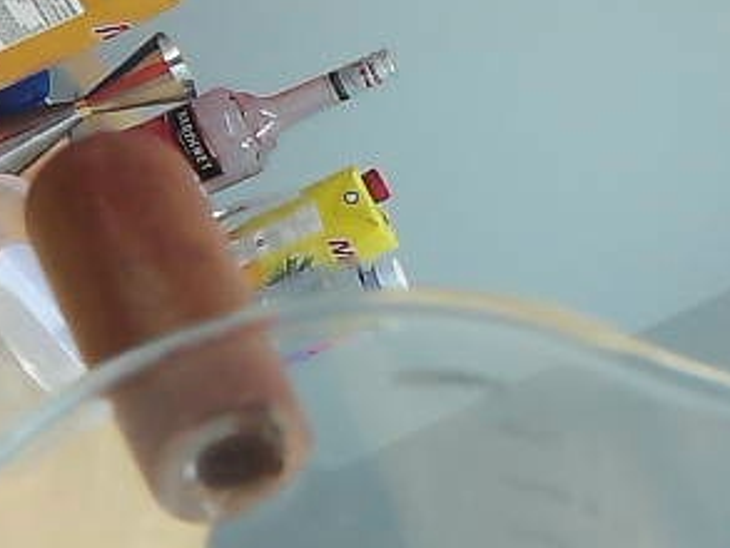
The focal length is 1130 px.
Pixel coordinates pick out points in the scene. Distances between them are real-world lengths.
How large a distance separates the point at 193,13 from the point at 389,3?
313mm

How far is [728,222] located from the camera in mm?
2251

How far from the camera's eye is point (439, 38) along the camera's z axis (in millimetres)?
1944

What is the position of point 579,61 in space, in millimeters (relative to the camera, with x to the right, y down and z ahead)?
(381, -381, 2002)

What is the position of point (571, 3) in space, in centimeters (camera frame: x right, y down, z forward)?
(35.5, -46.7, 193.9)

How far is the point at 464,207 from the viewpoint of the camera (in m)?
2.147

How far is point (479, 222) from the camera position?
2170 mm

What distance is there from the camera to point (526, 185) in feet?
7.006

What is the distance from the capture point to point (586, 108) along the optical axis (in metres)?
2.055

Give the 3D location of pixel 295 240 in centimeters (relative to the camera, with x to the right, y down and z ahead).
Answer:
(-5.7, -2.8, 96.1)

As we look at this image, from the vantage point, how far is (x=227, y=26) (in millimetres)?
1891

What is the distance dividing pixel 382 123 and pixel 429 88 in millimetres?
105

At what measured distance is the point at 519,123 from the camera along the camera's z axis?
2.055 m

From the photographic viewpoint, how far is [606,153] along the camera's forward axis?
2.118 meters

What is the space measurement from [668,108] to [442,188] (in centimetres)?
45.2
